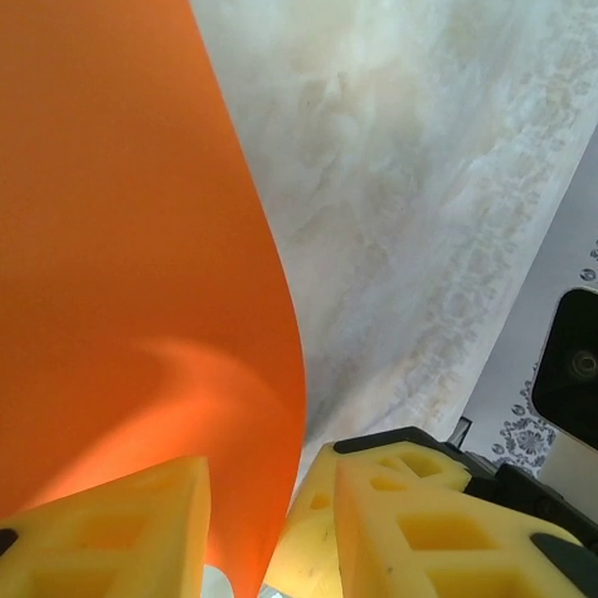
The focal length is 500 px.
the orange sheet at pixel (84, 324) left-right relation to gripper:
Left
